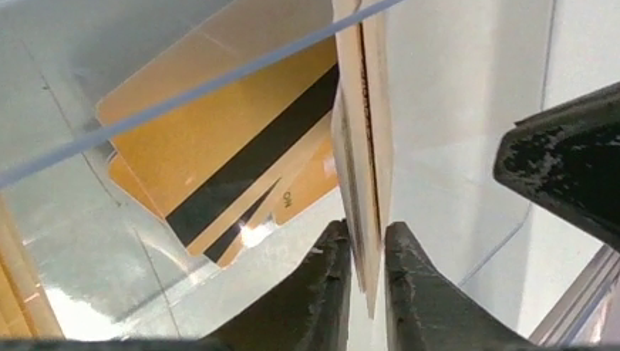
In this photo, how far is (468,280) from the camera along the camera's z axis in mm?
341

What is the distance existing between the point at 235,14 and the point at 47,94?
45 mm

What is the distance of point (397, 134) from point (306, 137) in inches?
3.58

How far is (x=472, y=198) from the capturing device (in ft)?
1.004

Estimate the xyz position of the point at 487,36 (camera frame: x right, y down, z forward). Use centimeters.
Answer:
(7.8, -6.1, 26.0)

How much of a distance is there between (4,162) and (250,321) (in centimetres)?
7.6

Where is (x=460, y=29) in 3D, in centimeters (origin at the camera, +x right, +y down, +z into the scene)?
(6.1, -6.0, 24.3)

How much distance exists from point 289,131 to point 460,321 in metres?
0.076

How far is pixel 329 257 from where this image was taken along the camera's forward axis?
0.373 feet

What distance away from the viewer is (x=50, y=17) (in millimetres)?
128

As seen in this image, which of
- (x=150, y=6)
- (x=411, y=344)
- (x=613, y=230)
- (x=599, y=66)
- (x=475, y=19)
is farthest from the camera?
(x=599, y=66)

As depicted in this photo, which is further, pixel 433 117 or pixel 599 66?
pixel 599 66

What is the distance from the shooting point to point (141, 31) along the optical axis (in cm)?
14.3

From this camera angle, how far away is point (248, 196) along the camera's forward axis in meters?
0.150

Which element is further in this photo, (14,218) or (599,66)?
(599,66)

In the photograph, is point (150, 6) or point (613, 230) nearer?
point (613, 230)

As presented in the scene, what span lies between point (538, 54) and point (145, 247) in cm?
22.8

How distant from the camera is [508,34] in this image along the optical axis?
10.77 inches

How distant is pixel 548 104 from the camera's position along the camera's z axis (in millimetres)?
336

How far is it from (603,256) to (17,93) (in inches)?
22.26

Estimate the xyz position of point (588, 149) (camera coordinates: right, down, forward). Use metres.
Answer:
(0.056, -0.005, 0.117)

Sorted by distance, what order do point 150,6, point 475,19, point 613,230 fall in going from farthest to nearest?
point 475,19 → point 150,6 → point 613,230

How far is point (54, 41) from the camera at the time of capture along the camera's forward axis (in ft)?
0.428
